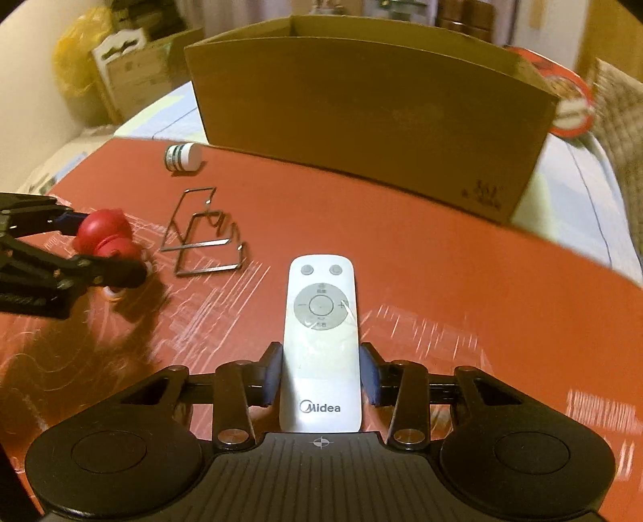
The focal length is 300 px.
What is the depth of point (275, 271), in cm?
20.6
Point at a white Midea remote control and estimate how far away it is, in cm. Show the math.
Location: (320, 376)
Opposite edges: (283, 343), (358, 343)
Span in pixels = 358 - 283 = 75 px
True span: about 3.6 cm
Depth = focal length * true span / span in pixels = 300 * 3.6 / 75 = 14.4 cm
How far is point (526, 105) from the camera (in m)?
0.14
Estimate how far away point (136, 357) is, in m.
0.17
